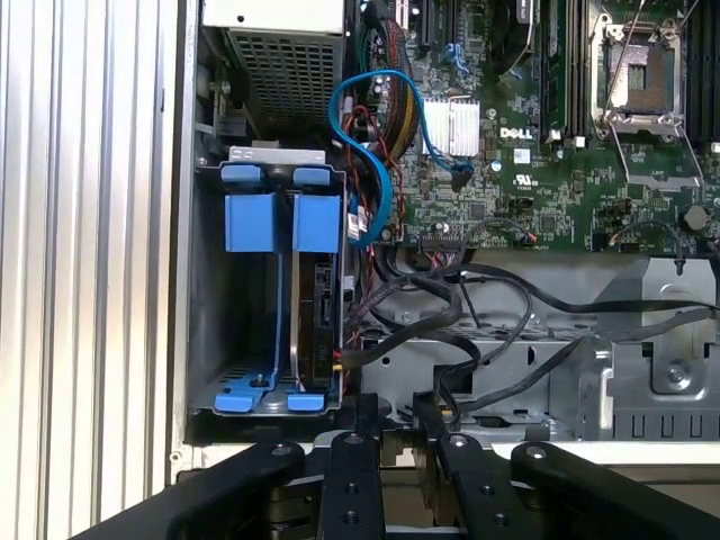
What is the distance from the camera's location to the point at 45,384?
33.9 cm

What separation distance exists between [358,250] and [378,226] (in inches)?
1.32

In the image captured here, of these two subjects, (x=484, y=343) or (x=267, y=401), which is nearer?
(x=267, y=401)

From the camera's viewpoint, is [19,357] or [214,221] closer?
[214,221]

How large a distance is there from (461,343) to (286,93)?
181mm

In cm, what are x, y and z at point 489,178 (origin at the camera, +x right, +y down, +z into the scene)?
(10.3, -7.7, 35.0)

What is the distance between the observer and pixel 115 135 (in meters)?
0.347

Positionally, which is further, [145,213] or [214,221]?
[145,213]

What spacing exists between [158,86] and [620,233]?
15.15 inches

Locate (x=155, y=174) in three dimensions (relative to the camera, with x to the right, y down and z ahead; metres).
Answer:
(-0.161, -0.080, 0.351)

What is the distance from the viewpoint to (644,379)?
27.6 cm

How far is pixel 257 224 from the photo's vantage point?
0.203 meters

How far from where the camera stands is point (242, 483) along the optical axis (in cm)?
9.4

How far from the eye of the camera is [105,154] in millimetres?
346

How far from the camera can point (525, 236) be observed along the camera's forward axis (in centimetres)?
34.0

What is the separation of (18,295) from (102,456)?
5.52 inches

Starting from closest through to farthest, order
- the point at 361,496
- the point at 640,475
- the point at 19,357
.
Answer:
the point at 361,496, the point at 640,475, the point at 19,357

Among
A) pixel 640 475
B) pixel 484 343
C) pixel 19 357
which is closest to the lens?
pixel 640 475

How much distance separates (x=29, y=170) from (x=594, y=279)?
1.508 ft

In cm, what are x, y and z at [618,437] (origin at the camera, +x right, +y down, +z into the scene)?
(15.9, 9.9, 27.1)

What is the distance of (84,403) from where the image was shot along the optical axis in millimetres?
341

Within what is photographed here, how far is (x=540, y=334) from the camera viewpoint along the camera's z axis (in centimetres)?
30.2

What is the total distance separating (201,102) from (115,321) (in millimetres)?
212
